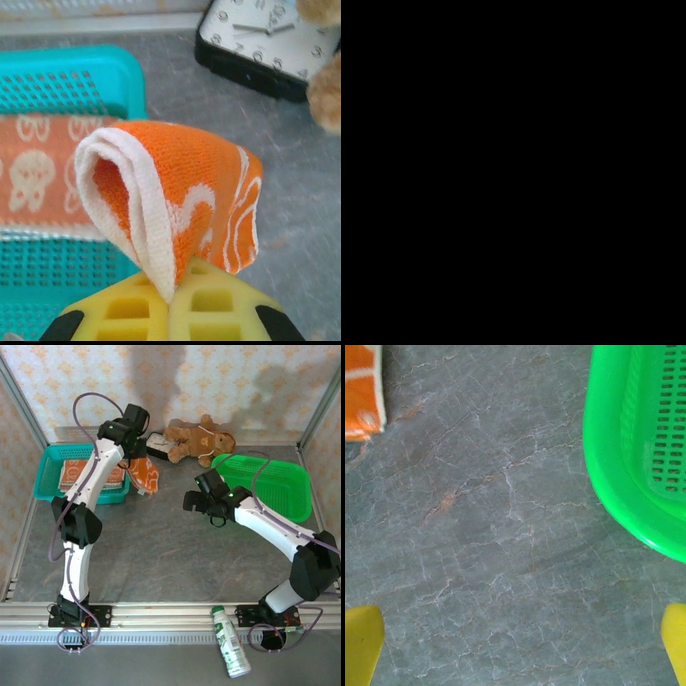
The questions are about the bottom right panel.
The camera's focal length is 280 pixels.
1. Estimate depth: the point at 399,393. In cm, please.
28.1 centimetres
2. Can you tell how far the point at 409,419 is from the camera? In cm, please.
27.6 centimetres
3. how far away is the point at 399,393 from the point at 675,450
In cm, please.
26.1 centimetres
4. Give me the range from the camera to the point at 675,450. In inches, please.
8.1 inches
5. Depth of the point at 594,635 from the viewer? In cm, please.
21.7 centimetres
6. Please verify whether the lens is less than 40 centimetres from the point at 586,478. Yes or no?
yes
